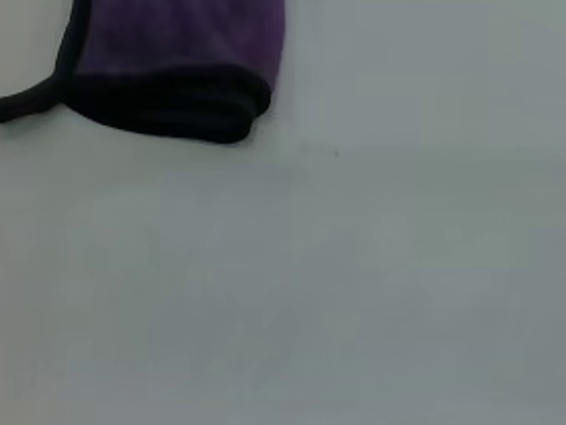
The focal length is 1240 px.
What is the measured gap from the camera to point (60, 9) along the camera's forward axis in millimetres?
598

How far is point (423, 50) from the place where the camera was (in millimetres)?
575

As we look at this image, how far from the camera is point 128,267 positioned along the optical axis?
52.7 cm

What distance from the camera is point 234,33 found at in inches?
21.82

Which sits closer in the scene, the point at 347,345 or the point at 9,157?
the point at 347,345

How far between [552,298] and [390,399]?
0.080m

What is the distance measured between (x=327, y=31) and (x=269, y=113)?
52 millimetres

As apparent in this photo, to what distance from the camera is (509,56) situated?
57.0cm

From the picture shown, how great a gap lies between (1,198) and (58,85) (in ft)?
0.188

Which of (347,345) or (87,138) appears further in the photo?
(87,138)

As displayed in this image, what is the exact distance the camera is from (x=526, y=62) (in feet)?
1.863

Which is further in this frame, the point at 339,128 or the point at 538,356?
the point at 339,128

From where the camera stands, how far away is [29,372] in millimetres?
507

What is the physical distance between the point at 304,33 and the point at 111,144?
0.104m

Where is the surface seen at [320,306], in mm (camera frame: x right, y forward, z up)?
(16, 513, -39)

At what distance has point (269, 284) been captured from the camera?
0.520m

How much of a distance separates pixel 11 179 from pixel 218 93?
0.098 metres

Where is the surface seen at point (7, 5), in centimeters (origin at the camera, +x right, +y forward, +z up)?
(-13.0, 60.0, 9.8)

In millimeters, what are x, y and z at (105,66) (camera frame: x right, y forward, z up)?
(-79, 559, 65)

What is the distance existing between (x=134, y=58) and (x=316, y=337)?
0.499 ft

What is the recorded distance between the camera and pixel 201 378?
19.72 inches
